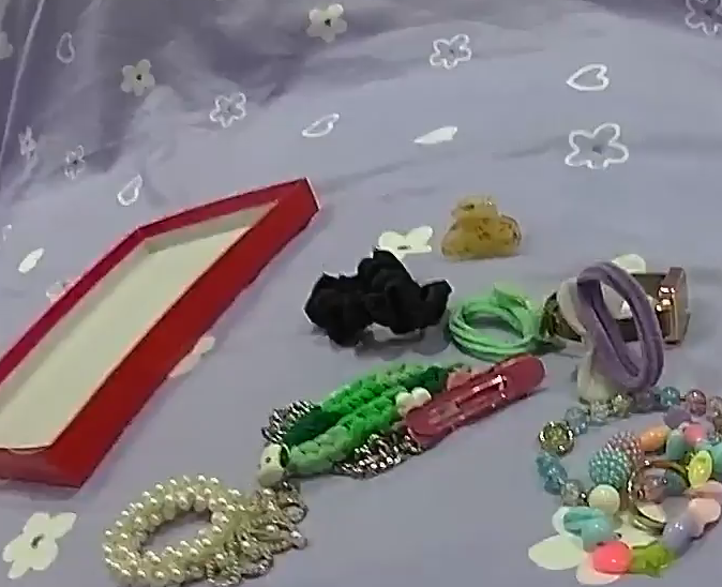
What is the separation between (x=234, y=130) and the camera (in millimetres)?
687

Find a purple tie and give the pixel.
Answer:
(619, 334)

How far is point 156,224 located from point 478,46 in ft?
1.125

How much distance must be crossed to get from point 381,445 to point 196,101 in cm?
58.3

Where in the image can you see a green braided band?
(366, 399)

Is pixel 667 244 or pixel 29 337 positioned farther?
pixel 29 337

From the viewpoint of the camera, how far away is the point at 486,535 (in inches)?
7.68

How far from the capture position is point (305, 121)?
2.098 feet

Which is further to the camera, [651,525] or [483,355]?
[483,355]

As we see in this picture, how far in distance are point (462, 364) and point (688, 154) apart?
0.226 m

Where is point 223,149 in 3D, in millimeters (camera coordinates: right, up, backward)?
(-146, 153, -671)

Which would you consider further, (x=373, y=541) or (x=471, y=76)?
(x=471, y=76)

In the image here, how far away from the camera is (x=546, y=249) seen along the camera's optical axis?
34.2 centimetres

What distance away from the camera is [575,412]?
0.233 metres

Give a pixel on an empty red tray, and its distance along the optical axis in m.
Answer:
(10, 465), 0.340 m

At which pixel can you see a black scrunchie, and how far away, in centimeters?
[373, 300], 32.6 centimeters

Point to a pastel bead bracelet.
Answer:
(645, 482)

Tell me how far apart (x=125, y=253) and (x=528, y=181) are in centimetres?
38.0

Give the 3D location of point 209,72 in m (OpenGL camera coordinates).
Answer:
(-0.178, 0.256, -0.714)

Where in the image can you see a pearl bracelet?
(181,531)

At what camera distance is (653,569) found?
15.7 centimetres

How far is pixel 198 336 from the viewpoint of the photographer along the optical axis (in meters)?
0.400

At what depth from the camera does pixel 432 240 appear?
39.6cm
